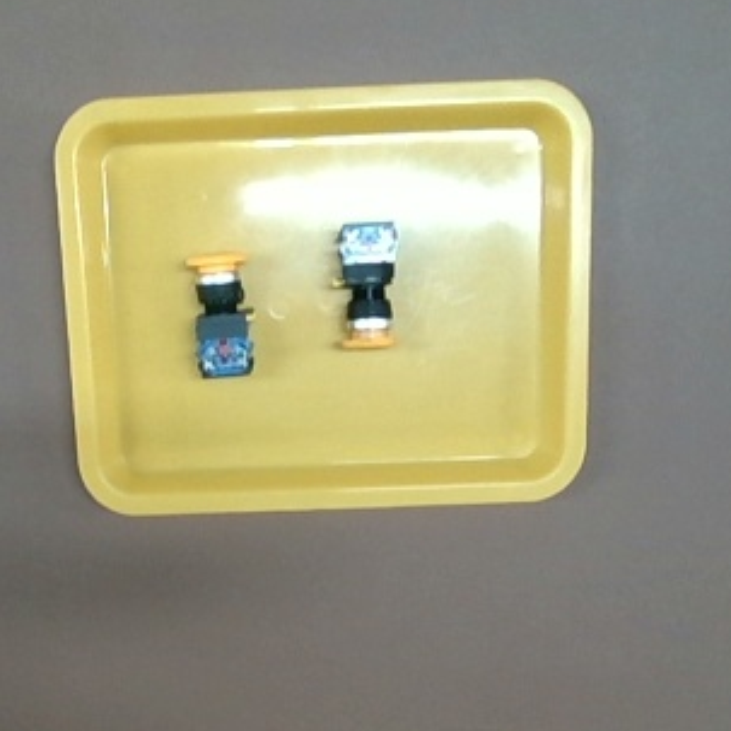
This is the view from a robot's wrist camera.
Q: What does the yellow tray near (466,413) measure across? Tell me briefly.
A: Side to side, the width of the yellow tray near (466,413) is about 33.3 cm.
